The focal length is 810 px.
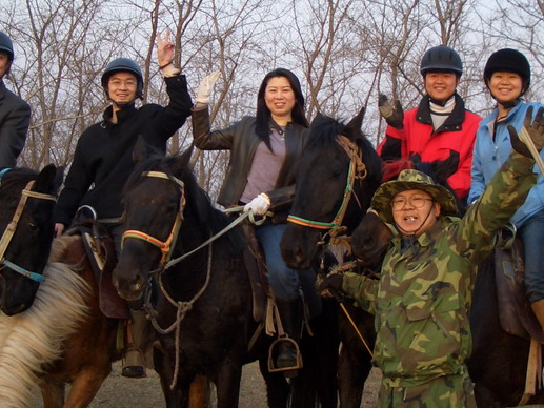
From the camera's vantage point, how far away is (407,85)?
45.7 ft

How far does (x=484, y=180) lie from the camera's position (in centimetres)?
571

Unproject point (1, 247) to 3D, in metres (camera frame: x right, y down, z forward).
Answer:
(-1.86, 0.30, 5.53)

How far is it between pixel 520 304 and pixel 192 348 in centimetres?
219

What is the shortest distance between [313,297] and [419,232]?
1.65 meters

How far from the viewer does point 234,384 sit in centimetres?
574

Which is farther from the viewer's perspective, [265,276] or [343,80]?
[343,80]

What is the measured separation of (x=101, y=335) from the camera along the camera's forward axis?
6324 millimetres

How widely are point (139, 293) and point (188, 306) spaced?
0.69 metres

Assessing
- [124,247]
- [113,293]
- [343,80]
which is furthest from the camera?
[343,80]

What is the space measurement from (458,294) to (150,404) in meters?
6.37

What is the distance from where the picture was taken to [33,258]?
567 centimetres

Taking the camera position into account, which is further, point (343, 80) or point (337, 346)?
point (343, 80)

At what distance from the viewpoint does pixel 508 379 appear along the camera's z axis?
5.38 metres

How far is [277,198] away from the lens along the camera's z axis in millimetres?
5702

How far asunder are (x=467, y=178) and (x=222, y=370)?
219 centimetres

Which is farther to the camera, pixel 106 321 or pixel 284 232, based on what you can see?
pixel 106 321

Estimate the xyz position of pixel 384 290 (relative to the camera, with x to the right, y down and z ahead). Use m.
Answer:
(0.63, 0.48, 4.64)

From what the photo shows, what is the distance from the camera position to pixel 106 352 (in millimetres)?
6371

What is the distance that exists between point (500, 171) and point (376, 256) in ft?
4.03

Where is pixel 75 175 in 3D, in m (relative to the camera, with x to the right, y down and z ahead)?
(-1.62, -0.24, 6.60)

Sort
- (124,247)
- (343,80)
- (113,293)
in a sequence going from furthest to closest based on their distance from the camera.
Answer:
(343,80)
(113,293)
(124,247)

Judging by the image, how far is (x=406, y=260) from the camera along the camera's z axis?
4622 mm
